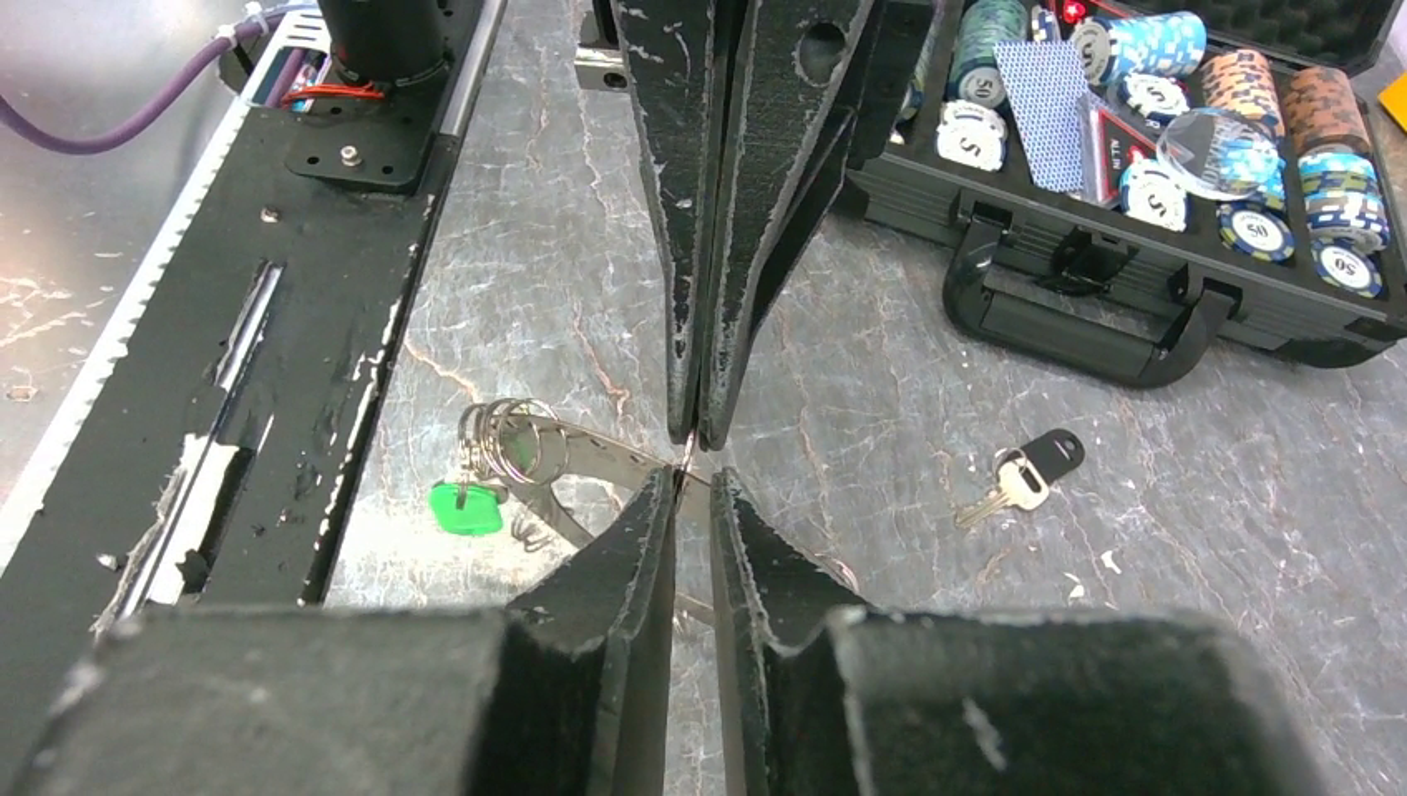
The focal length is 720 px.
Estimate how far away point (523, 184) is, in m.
0.41
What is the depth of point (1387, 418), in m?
0.40
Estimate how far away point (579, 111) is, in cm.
44.2
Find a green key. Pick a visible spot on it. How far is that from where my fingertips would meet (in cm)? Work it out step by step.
Where the fingertips would meet: pixel (692, 481), depth ≈ 15.0 cm
Green key: pixel (467, 513), depth ≈ 31.1 cm
Forward = object depth - fingertip depth = 31.1 - 15.0 = 16.1 cm
Right of the fingertips ≈ -10.0 cm
Down from the fingertips ≈ 3.2 cm
Total distance = √(forward² + right² + down²) = √(16.1² + (-10.0)² + 3.2²) = 19.2 cm
